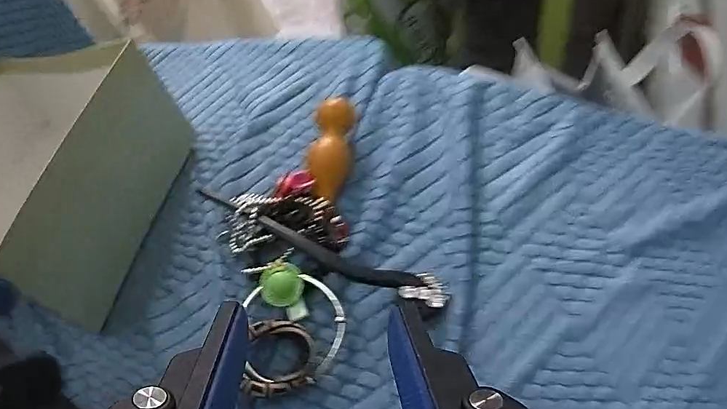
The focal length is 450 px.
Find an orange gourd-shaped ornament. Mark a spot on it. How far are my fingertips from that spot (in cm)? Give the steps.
Where the fingertips would meet: at (316, 321), depth: about 12.9 cm
Orange gourd-shaped ornament: at (327, 158), depth: about 27.8 cm
Forward = object depth - fingertip depth = 27.8 - 12.9 = 14.9 cm
Right of the fingertips: about 0.8 cm
Down from the fingertips: about -6.2 cm
Total distance = sqrt(forward^2 + right^2 + down^2) = sqrt(14.9^2 + 0.8^2 + (-6.2)^2) = 16.2 cm
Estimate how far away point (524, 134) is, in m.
0.283
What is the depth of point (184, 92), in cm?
39.8
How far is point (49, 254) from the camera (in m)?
0.232
